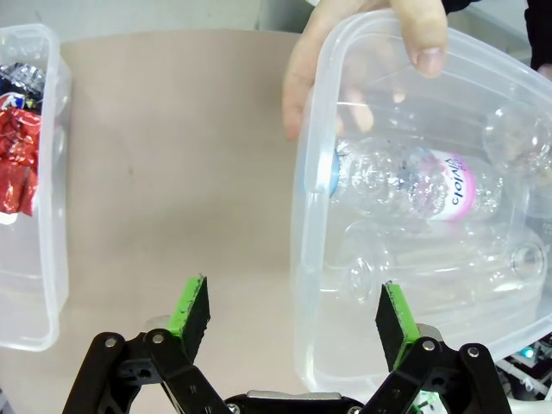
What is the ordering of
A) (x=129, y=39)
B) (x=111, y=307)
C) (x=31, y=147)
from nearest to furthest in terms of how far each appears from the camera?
(x=31, y=147) → (x=129, y=39) → (x=111, y=307)

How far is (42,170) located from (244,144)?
0.225 m

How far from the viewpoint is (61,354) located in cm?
33.9

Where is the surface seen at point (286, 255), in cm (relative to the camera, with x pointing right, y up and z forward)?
(1.4, -5.6, 39.6)

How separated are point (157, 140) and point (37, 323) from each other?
12.12 inches

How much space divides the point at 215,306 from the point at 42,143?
10.91 inches

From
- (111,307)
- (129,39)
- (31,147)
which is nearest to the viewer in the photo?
(31,147)

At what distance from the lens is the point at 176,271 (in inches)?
14.35

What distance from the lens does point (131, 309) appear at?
357mm

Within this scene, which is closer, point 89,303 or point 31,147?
point 31,147

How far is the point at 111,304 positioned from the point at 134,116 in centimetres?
23.4

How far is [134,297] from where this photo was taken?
0.356 m

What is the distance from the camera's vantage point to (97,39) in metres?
0.298

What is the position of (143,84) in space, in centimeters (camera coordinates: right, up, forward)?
(-15.5, 14.8, 32.3)

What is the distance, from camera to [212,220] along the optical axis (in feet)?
1.202

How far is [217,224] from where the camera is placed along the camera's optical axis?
369mm

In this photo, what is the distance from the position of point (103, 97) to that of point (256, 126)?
0.621 feet

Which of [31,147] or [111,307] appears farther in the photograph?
[111,307]

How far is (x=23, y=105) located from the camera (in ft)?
0.834

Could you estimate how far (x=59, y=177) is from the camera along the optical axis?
30.5cm

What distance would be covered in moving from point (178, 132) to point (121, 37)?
0.146 meters

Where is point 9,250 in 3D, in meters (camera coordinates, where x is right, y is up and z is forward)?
(-0.355, -0.052, 0.304)

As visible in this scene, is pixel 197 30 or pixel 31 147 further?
pixel 197 30
